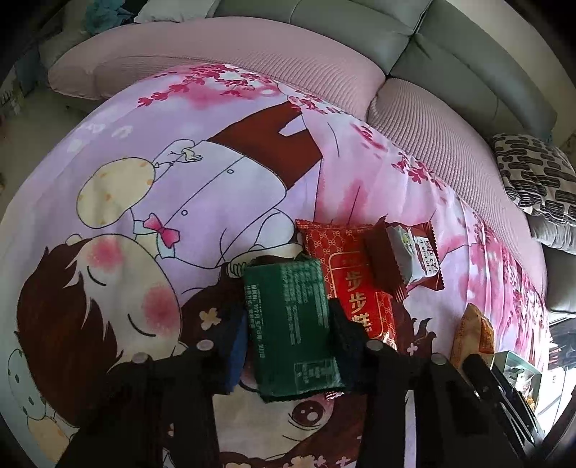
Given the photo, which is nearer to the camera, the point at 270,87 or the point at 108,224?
the point at 108,224

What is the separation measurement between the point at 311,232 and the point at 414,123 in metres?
0.35

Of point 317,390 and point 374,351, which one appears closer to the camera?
point 374,351

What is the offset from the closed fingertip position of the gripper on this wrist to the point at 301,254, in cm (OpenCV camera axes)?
(0.9, -3.1, 1.1)

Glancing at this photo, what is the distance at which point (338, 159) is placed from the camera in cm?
18.5

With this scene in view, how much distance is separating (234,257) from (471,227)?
0.980 feet

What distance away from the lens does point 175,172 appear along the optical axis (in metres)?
0.14

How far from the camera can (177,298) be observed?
0.11 m

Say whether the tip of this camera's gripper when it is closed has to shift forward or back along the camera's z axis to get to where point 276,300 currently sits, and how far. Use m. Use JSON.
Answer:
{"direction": "back", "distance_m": 0.025}

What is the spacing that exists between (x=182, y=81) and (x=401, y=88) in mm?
589

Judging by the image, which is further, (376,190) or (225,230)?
(376,190)

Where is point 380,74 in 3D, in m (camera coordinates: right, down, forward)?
(0.303, -0.564, 0.505)

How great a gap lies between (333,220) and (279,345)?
9.6 cm

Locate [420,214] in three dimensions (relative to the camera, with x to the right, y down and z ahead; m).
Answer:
(0.135, -0.034, 0.194)

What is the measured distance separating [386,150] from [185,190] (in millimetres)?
222

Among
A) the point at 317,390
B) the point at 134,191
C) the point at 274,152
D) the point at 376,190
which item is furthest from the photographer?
the point at 376,190

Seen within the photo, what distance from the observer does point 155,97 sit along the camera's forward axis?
0.17m

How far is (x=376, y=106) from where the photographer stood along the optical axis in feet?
1.14

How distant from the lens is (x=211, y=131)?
0.16 m

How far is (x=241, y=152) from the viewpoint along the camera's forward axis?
156 millimetres

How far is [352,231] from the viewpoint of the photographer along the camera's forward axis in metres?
0.15

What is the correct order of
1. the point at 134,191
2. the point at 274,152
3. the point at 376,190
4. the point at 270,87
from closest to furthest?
1. the point at 134,191
2. the point at 274,152
3. the point at 376,190
4. the point at 270,87

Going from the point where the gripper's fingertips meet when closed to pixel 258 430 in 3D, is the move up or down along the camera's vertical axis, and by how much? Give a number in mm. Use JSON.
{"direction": "down", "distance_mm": 72}

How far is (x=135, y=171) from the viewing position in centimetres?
12.7

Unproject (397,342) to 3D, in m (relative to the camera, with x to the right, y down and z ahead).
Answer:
(0.080, 0.069, 0.136)

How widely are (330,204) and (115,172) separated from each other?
168 millimetres

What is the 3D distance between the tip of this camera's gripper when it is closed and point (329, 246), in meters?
0.05
